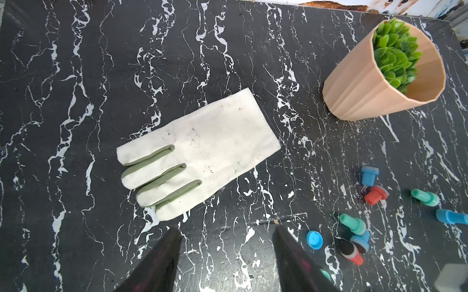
Input: If the image were flipped so that left becomes right, which side of the white glove at 213,144 would the green succulent at 397,57 be on, left or right?
Output: left
Input: Counting the white glove at 213,144 and the green succulent at 397,57, how many lie further left in the image than the green succulent at 397,57: one or none?
Output: one
Input: If you swept your gaze across the photo from one side edge to the other, which edge, right or left, should you start from to reach the plant pot at 359,95 as early as possible?
Output: right
Input: If something struck the plant pot at 359,95 on its right as seen in the photo, would the plant pot at 359,95 move toward the middle or the edge of the frame?
Output: the middle
